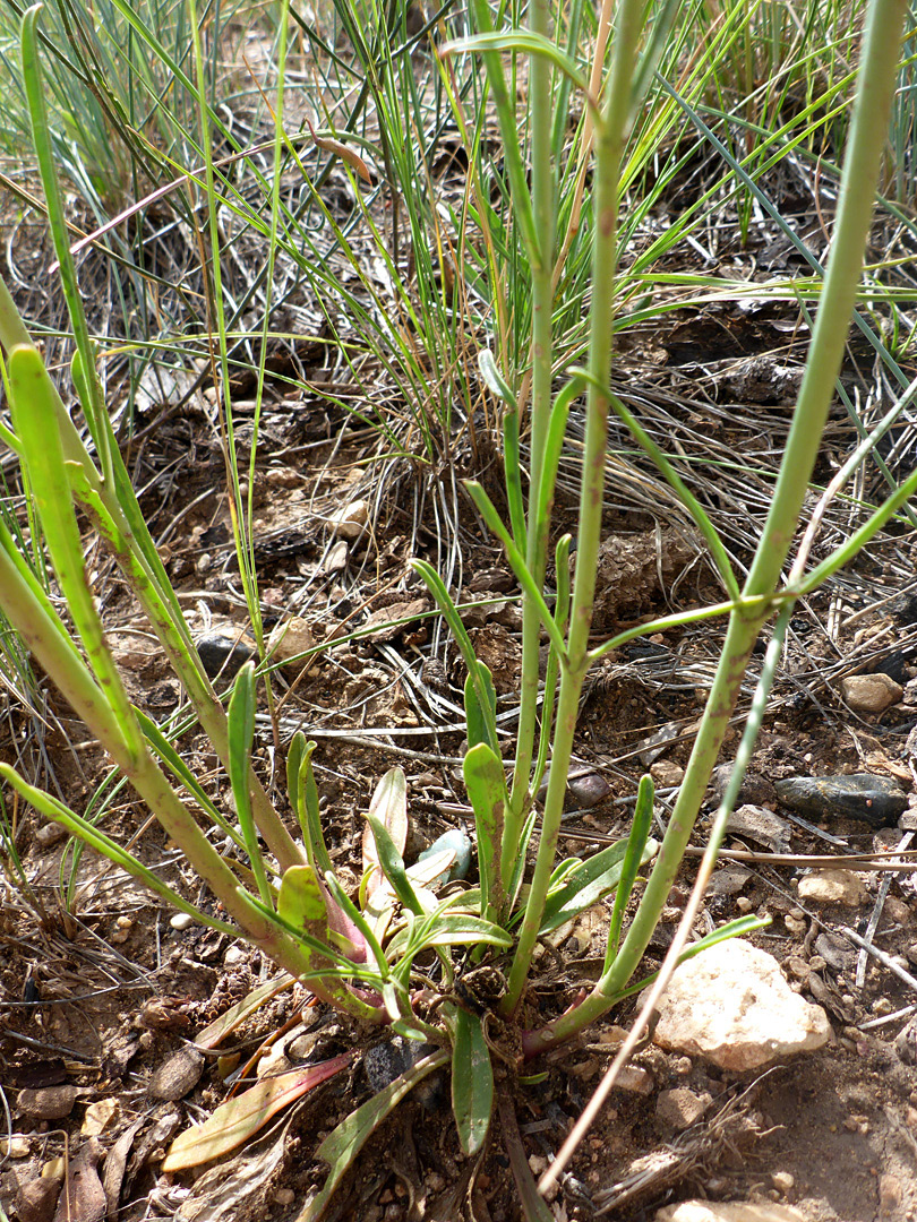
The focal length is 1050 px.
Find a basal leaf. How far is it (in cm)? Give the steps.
Position in the image: (487, 818)
Opposite edges: (482, 743), (493, 910)
Apparent size = √((493 - 482)² + (910 - 743)²) = 167 px
Physical size ≈ 3.1 cm
Depth = focal length × physical size / apparent size = 1050 × 3.1 / 167 = 19.5 cm
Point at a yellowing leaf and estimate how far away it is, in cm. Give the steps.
Position in the image: (246, 1113)
Opposite edges: (163, 1167), (351, 1052)
Apparent size = √((351 - 163)² + (1167 - 1052)²) = 220 px
Physical size ≈ 4.3 cm
Depth = focal length × physical size / apparent size = 1050 × 4.3 / 220 = 20.5 cm
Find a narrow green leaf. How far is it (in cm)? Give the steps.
Position in the image: (63, 249)
Opposite edges: (27, 11), (108, 484)
Apparent size = √((108 - 27)² + (484 - 11)²) = 480 px
Physical size ≈ 7.6 cm
Depth = focal length × physical size / apparent size = 1050 × 7.6 / 480 = 16.6 cm
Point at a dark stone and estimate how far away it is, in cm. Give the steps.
Position in the image: (399, 1065)
Opposite edges: (367, 1049), (443, 1093)
Apparent size = √((443 - 367)² + (1093 - 1049)²) = 88 px
Physical size ≈ 1.7 cm
Depth = focal length × physical size / apparent size = 1050 × 1.7 / 88 = 20.3 cm
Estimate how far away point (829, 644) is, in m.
0.29
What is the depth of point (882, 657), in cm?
28.5
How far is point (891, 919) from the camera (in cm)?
23.2
